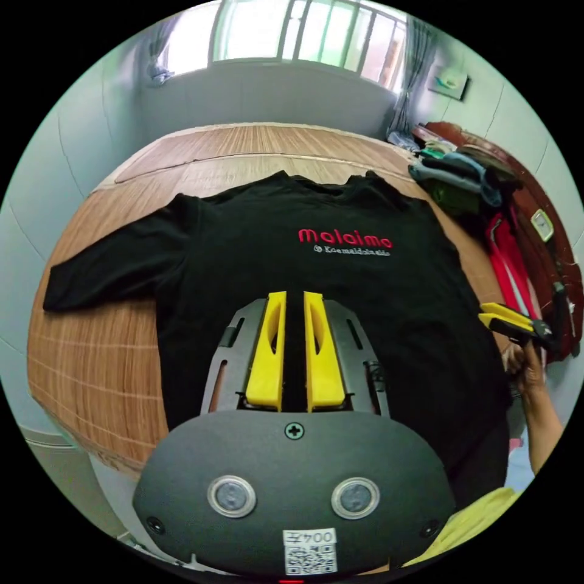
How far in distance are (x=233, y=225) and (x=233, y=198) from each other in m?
0.104

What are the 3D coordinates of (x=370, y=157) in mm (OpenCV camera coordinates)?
(433, -795, 728)

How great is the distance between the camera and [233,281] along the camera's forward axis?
26.0 cm

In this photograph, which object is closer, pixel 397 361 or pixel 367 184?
pixel 397 361

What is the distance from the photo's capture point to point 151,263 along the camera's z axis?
9.86 inches

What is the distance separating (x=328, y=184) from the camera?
1.385 feet

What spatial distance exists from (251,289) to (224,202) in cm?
24.4

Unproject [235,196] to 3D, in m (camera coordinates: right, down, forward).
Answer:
(-0.138, -0.235, 0.350)

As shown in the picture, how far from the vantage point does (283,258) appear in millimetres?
281

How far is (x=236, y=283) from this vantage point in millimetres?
259

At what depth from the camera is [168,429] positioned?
0.163m

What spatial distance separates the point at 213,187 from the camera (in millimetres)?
405

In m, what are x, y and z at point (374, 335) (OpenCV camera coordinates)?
(0.123, 0.059, 0.244)

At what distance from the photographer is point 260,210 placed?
32.6 cm

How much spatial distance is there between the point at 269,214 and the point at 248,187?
13.2 centimetres

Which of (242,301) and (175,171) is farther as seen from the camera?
(175,171)

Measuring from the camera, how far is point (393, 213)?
37.9cm

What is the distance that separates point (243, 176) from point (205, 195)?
14.1 cm

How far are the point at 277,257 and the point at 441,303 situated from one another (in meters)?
0.354

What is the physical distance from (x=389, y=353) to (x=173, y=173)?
0.823 meters

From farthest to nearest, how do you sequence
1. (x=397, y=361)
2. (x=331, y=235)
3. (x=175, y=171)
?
(x=175, y=171) > (x=331, y=235) > (x=397, y=361)

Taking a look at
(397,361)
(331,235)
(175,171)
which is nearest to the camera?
(397,361)
